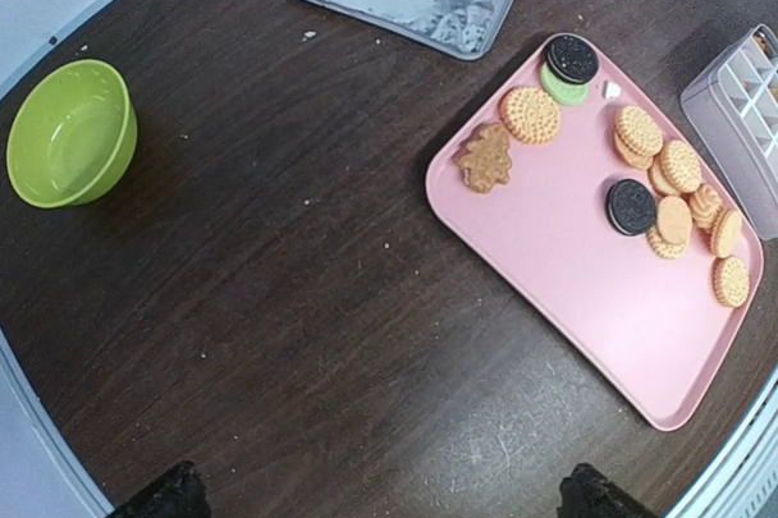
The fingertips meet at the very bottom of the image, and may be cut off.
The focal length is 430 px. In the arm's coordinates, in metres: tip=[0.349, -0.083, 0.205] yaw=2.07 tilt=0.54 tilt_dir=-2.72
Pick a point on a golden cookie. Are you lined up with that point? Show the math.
Golden cookie: pixel (529, 110)
Spot straight below the gripper: (369, 383)
Error right in the image ≈ 0.119 m
Error up in the image ≈ 0.200 m
Image right, in the arm's axes = (cos(yaw), sin(yaw)) = (cos(2.07), sin(2.07)) = (-0.479, 0.878)
Image up, in the arm's axes = (-sin(yaw), cos(yaw)) = (-0.878, -0.479)
Move = error right × image right + error up × image up = 0.119 × (-0.479, 0.878) + 0.200 × (-0.878, -0.479) = (-0.233, 0.009) m
Goal = tip + move = (0.349, -0.083) + (-0.233, 0.009) = (0.116, -0.074) m
Distance to move = √((-0.233)² + 0.009²) = 0.233 m
Lined up (within 0.02 m)? 0.233 ≥ 0.02, so no
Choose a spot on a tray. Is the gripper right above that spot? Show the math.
Tray: pixel (643, 315)
Spot straight below the gripper: (369, 383)
Error right in the image ≈ 0.221 m
Error up in the image ≈ 0.044 m
Image right, in the arm's axes = (cos(yaw), sin(yaw)) = (cos(2.07), sin(2.07)) = (-0.479, 0.878)
Image up, in the arm's axes = (-sin(yaw), cos(yaw)) = (-0.878, -0.479)
Move = error right × image right + error up × image up = 0.221 × (-0.479, 0.878) + 0.044 × (-0.878, -0.479) = (-0.144, 0.173) m
Goal = tip + move = (0.349, -0.083) + (-0.144, 0.173) = (0.205, 0.090) m
Distance to move = √((-0.144)² + 0.173²) = 0.225 m
Lined up (within 0.02 m)? 0.225 ≥ 0.02, so no
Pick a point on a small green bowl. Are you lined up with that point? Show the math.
Small green bowl: pixel (74, 133)
Spot straight below the gripper: (369, 383)
Error right in the image ≈ -0.239 m
Error up in the image ≈ 0.182 m
Image right, in the arm's axes = (cos(yaw), sin(yaw)) = (cos(2.07), sin(2.07)) = (-0.479, 0.878)
Image up, in the arm's axes = (-sin(yaw), cos(yaw)) = (-0.878, -0.479)
Move = error right × image right + error up × image up = -0.239 × (-0.479, 0.878) + 0.182 × (-0.878, -0.479) = (-0.045, -0.297) m
Goal = tip + move = (0.349, -0.083) + (-0.045, -0.297) = (0.304, -0.380) m
Distance to move = √((-0.045)² + (-0.297)²) = 0.300 m
Lined up (within 0.02 m)? 0.300 ≥ 0.02, so no
